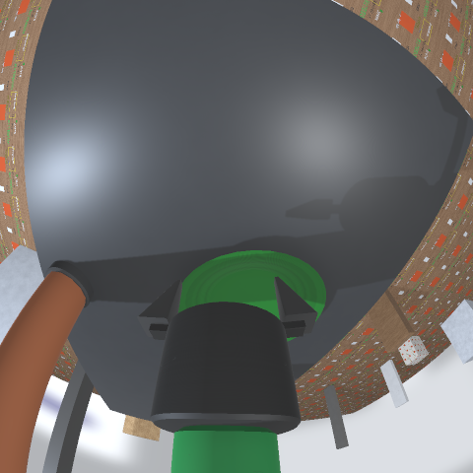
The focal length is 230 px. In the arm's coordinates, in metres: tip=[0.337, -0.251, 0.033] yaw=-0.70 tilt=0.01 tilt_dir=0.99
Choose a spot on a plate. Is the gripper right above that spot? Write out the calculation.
Plate: pixel (252, 281)
Going straight down, the gripper lands at: (229, 223)
Gap right in the picture: about 0.025 m
Gap up in the picture: about -0.084 m
Picture right, in the arm's axes = (cos(yaw), sin(yaw)) = (cos(-0.70), sin(-0.70)) = (0.765, -0.644)
Picture up, in the arm's axes = (-sin(yaw), cos(yaw)) = (0.644, 0.765)
Move = gap right * picture right + gap up * picture up = 0.025 * (0.765, -0.644) + (-0.084) * (0.644, 0.765) = (-0.035, -0.080) m
Goal = tip + move = (0.337, -0.251) + (-0.035, -0.080) = (0.302, -0.331) m
Length of the move = sqrt((-0.035)^2 + (-0.080)^2) = 0.087 m
Lined up (within 0.02 m)? 0.087 >= 0.02, so no
